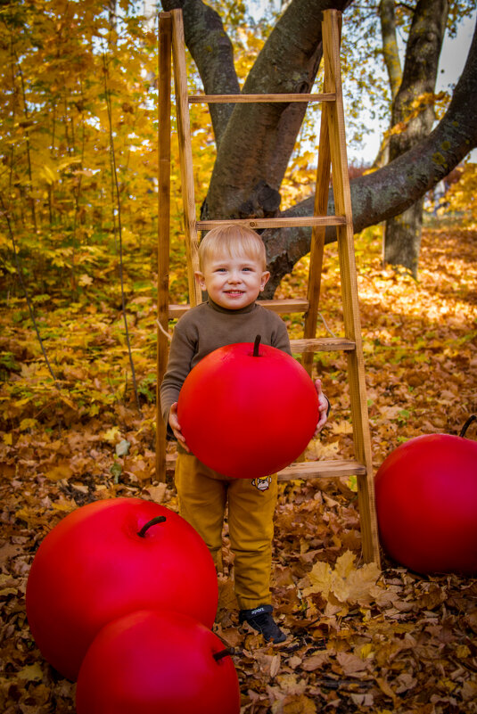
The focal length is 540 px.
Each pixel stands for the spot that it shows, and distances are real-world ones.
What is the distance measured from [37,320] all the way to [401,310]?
184 inches

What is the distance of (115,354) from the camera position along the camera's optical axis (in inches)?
194

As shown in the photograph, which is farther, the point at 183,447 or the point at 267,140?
the point at 267,140

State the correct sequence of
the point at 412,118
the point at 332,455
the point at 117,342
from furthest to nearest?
the point at 412,118 → the point at 117,342 → the point at 332,455

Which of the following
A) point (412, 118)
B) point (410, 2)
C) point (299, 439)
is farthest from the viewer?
point (410, 2)

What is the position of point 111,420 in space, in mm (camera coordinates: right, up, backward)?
(-979, -490, -4152)

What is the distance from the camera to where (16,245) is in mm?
5492

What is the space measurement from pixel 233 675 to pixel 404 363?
4.40 metres

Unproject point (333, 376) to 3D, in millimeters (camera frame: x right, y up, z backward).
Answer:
(888, -184, -5043)

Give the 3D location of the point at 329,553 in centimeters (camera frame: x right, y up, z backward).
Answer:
(46, -99, -272)

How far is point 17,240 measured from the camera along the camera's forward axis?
5484 millimetres

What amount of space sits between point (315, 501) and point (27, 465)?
6.01 feet

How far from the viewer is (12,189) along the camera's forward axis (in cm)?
463

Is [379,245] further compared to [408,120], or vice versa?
[379,245]

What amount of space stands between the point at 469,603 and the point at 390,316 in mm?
5156

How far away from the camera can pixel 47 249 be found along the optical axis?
18.4 ft

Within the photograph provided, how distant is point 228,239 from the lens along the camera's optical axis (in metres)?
2.07

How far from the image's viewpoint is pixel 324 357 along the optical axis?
17.7 feet

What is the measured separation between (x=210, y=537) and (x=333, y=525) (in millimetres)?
865

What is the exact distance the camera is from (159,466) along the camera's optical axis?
3252 mm

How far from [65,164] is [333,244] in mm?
6354

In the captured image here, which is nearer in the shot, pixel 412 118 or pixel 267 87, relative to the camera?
pixel 267 87

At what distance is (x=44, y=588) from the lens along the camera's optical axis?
1687 mm
